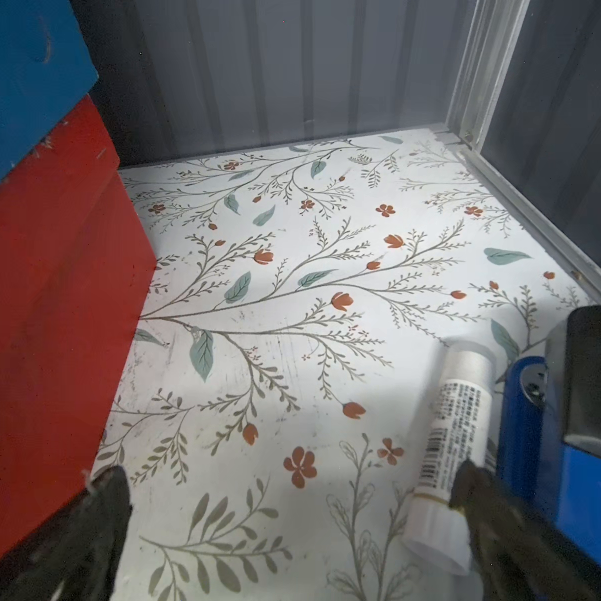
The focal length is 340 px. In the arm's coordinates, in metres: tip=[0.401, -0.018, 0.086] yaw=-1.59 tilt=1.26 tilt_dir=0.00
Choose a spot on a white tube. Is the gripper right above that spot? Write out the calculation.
White tube: pixel (436, 529)
Where the gripper would land: (308, 548)
Gap right in the image ≈ 0.051 m
Gap up in the image ≈ 0.002 m
Image right, in the arm's axes = (cos(yaw), sin(yaw)) = (cos(-1.59), sin(-1.59)) = (-0.019, -1.000)
Image up, in the arm's axes = (-sin(yaw), cos(yaw)) = (1.000, -0.019)
Move = gap right × image right + gap up × image up = 0.051 × (-0.019, -1.000) + 0.002 × (1.000, -0.019) = (0.001, -0.051) m
Goal = tip + move = (0.401, -0.018) + (0.001, -0.051) = (0.402, -0.069) m
Distance to move = √(0.001² + (-0.051)²) = 0.051 m
Lined up (within 0.02 m)? 0.051 ≥ 0.02, so no
